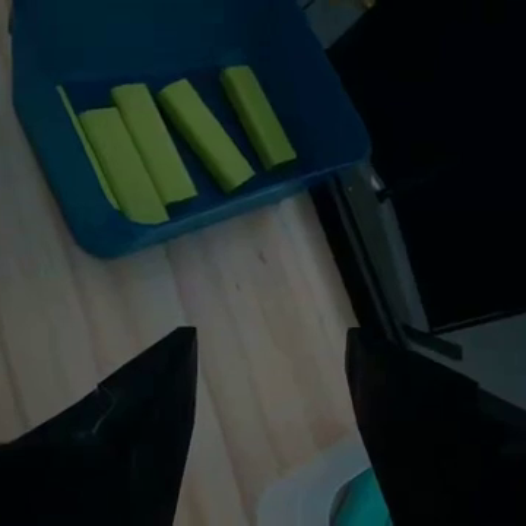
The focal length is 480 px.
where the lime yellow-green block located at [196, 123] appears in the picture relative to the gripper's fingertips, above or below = Above.
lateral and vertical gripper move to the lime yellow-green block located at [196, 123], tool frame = Left by 3.0 centimetres, then up by 3.5 centimetres.
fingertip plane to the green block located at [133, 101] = 19.6 centimetres.
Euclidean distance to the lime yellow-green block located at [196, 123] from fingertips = 21.6 centimetres.
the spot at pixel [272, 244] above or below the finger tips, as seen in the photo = Above.
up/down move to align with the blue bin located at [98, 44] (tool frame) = Up by 7.8 centimetres.
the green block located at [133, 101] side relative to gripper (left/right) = Left.
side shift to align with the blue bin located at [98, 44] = Left by 8.0 centimetres.
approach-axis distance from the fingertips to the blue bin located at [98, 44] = 18.1 centimetres.
